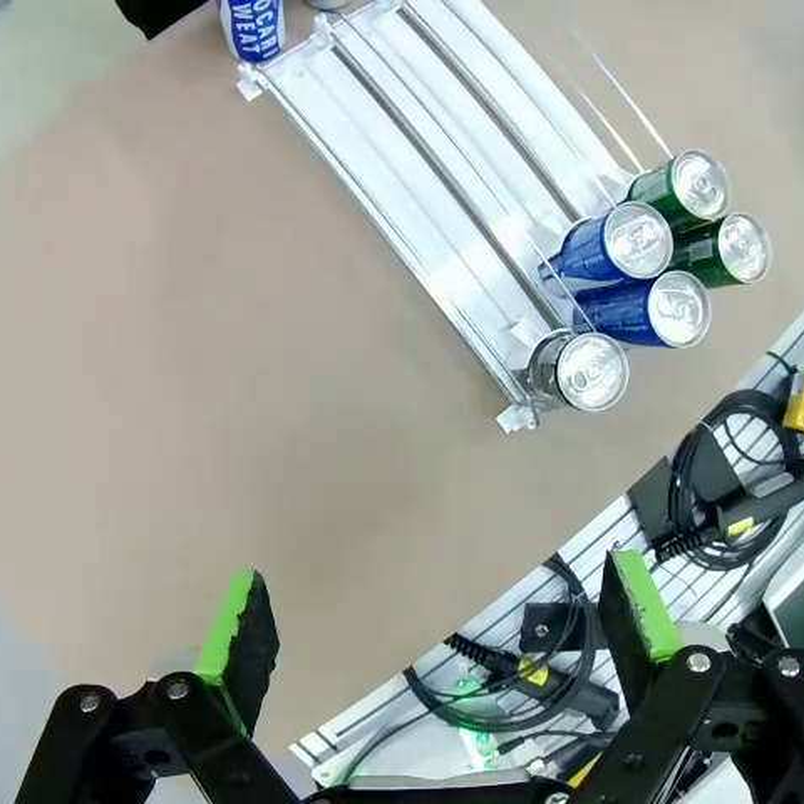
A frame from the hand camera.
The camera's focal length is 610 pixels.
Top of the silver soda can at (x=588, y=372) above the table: 12.7 cm.
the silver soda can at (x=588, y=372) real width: 5.0 cm.
